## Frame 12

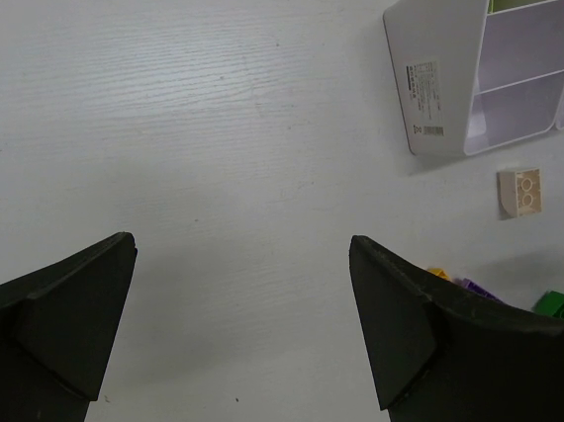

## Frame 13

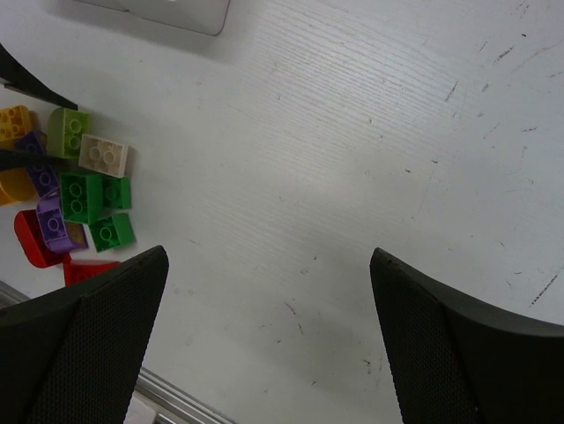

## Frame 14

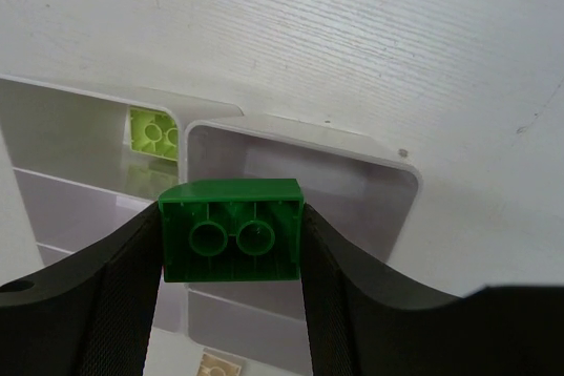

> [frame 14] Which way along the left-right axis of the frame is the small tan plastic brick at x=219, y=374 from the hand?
left
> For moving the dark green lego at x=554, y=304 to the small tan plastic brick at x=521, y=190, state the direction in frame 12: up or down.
up
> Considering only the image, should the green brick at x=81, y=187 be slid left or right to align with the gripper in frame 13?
right
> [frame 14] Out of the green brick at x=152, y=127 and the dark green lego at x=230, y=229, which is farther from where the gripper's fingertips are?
green brick
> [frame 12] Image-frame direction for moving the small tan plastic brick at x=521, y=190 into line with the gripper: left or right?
left
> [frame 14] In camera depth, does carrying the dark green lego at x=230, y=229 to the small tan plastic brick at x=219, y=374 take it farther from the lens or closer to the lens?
farther
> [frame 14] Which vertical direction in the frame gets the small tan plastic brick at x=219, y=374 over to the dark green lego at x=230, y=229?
up
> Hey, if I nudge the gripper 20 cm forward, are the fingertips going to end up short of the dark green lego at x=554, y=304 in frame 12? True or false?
false
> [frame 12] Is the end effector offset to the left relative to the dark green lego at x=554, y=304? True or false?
true
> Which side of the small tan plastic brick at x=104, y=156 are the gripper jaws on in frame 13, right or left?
right
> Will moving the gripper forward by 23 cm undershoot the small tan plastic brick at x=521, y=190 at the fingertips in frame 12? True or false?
false
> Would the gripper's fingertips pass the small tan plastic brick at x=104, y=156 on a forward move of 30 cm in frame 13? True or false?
true
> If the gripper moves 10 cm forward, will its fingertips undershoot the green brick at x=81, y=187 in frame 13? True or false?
true
